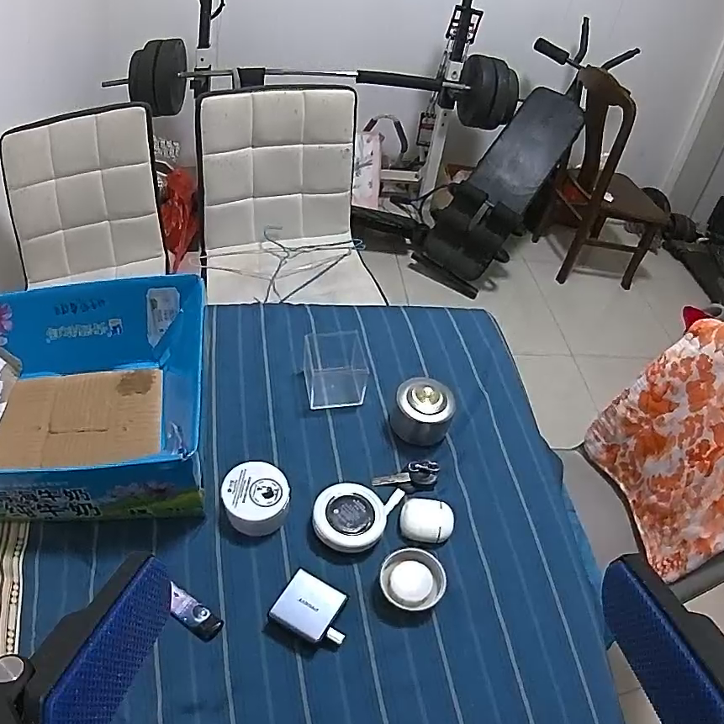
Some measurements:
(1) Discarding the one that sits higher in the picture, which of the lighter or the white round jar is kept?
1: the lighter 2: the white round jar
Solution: 1: the lighter
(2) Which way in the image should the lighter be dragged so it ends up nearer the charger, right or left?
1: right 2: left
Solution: 1: right
